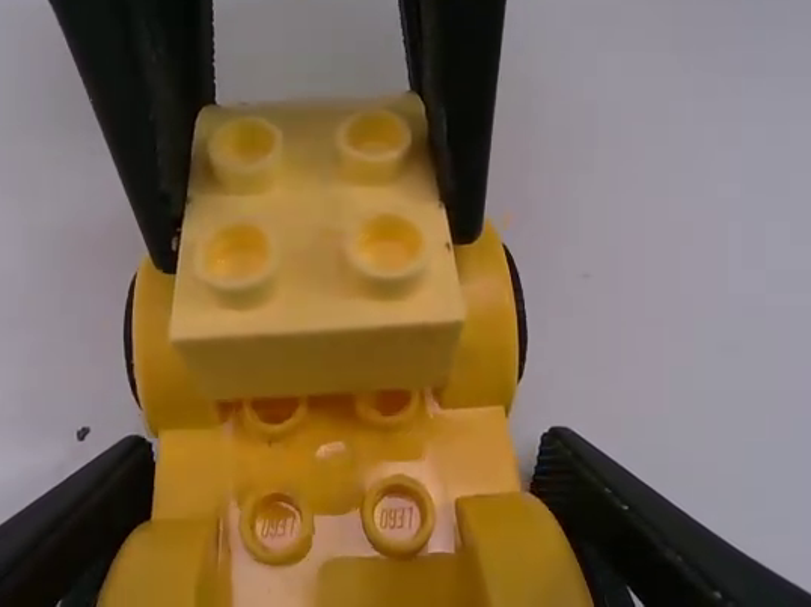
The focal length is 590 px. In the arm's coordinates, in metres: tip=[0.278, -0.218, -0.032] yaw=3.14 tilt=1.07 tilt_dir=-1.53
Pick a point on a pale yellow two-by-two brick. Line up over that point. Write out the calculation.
Pale yellow two-by-two brick: at (317, 210)
Going straight down, the gripper lands at: (347, 464)
Gap right in the image ≈ 0.000 m
Gap up in the image ≈ 0.020 m
Image right, in the arm's axes = (cos(yaw), sin(yaw)) = (cos(3.14), sin(3.14)) = (-1.000, 0.002)
Image up, in the arm's axes = (-sin(yaw), cos(yaw)) = (-0.002, -1.000)
Move = gap right × image right + gap up × image up = 0.000 × (-1.000, 0.002) + 0.020 × (-0.002, -1.000) = (0.000, -0.020) m
Goal = tip + move = (0.278, -0.218) + (0.000, -0.020) = (0.278, -0.238) m
Length of the move = √(0.000² + (-0.020)²) = 0.02000 m
Lined up to begin with (within 0.02 m)? 0.02000 ≥ 0.02, so no
